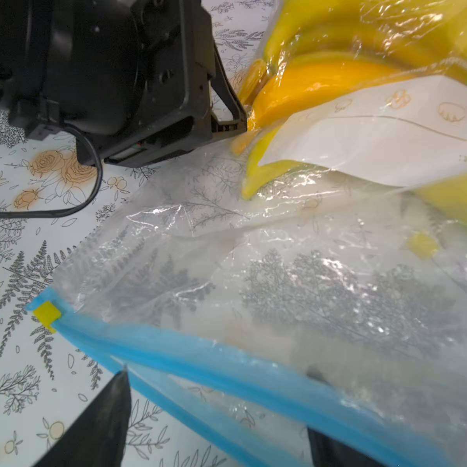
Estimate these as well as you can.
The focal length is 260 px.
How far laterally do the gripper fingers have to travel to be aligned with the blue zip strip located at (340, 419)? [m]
Close to 0.034 metres to the right.
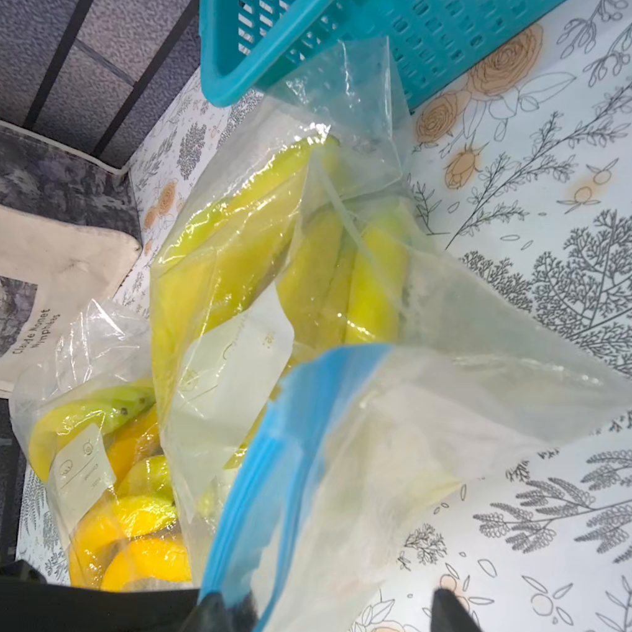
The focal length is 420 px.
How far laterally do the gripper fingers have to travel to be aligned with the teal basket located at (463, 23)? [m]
Close to 0.067 metres to the right.
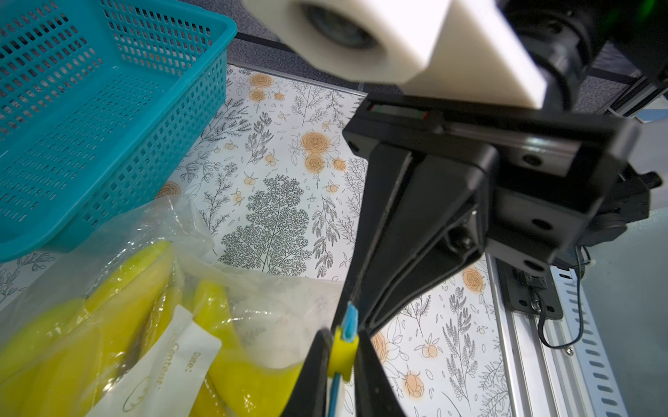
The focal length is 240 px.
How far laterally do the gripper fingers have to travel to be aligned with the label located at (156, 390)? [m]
Close to 0.114 metres to the left.
